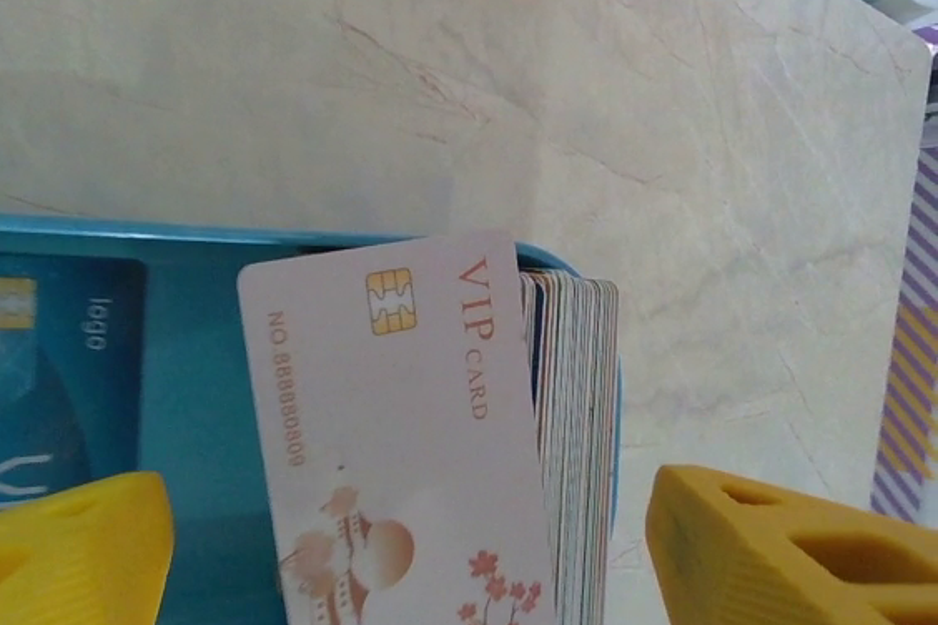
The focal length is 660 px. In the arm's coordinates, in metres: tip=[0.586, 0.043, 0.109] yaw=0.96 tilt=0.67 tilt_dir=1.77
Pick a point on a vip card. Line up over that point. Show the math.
Vip card: at (406, 441)
Going straight down, the gripper lands at: (340, 461)
Offset right in the picture: about 0.013 m
Offset up in the picture: about 0.002 m
Picture right, in the arm's axes = (cos(yaw), sin(yaw)) = (cos(0.96), sin(0.96)) = (0.574, 0.819)
Picture up, in the arm's axes = (-sin(yaw), cos(yaw)) = (-0.819, 0.574)
Move = offset right * picture right + offset up * picture up = 0.013 * (0.574, 0.819) + 0.002 * (-0.819, 0.574) = (0.006, 0.012) m
Goal = tip + move = (0.586, 0.043) + (0.006, 0.012) = (0.592, 0.055) m
Length of the move = sqrt(0.006^2 + 0.012^2) = 0.013 m
Lined up already (within 0.02 m)? 0.013 < 0.02, so yes
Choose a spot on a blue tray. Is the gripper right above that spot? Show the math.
Blue tray: at (198, 409)
Going straight down, the gripper lands at: (340, 461)
Offset right in the picture: about -0.014 m
Offset up in the picture: about 0.000 m
Picture right, in the arm's axes = (cos(yaw), sin(yaw)) = (cos(0.96), sin(0.96)) = (0.574, 0.819)
Picture up, in the arm's axes = (-sin(yaw), cos(yaw)) = (-0.819, 0.574)
Move = offset right * picture right + offset up * picture up = -0.014 * (0.574, 0.819) + 0.000 * (-0.819, 0.574) = (-0.008, -0.011) m
Goal = tip + move = (0.586, 0.043) + (-0.008, -0.011) = (0.578, 0.032) m
Length of the move = sqrt((-0.008)^2 + (-0.011)^2) = 0.014 m
Lined up (within 0.02 m)? 0.014 < 0.02, so yes
